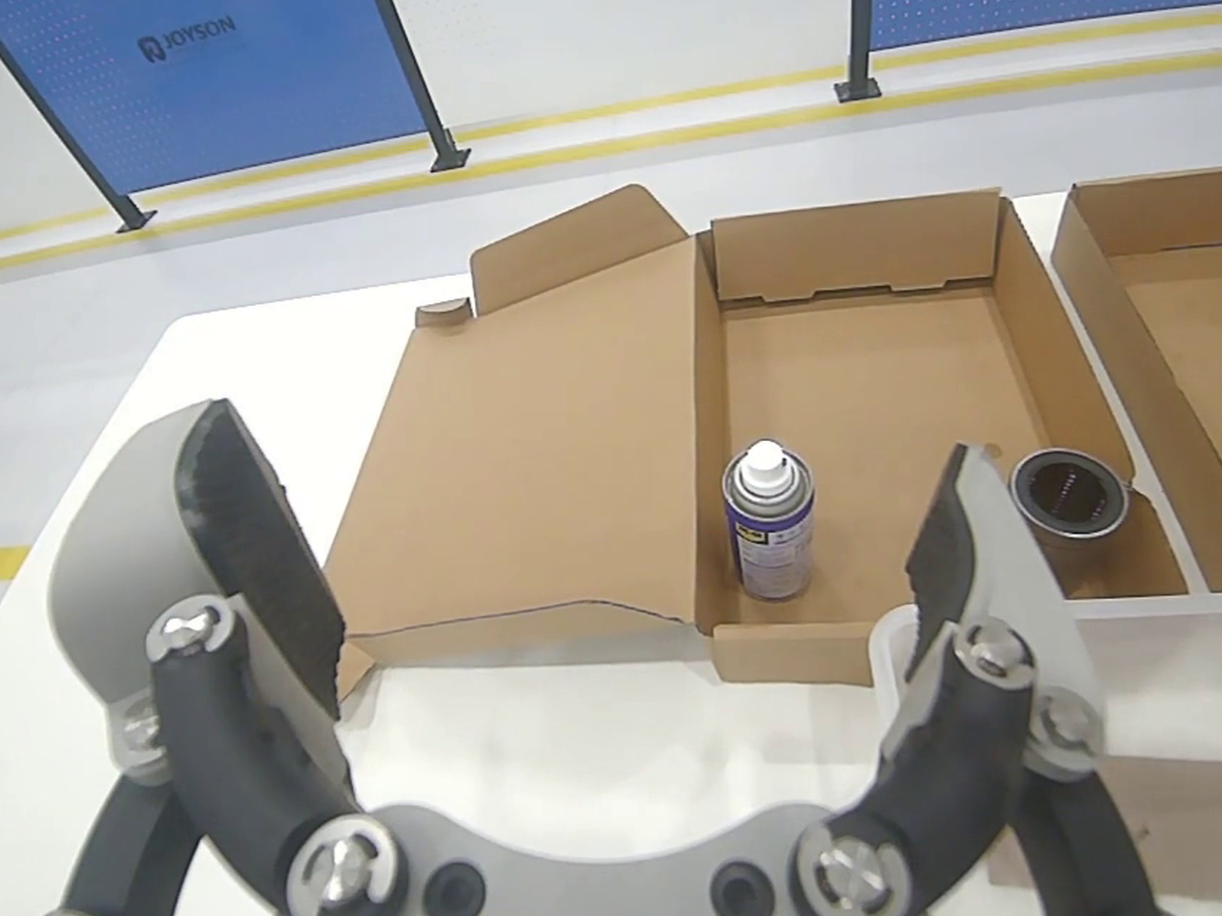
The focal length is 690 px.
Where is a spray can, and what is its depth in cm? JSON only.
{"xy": [767, 520], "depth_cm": 32.5}
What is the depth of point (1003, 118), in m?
1.978
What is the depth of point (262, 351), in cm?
65.5
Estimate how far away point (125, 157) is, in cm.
269.8
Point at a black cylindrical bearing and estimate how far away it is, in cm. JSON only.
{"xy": [1071, 497], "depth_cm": 33.0}
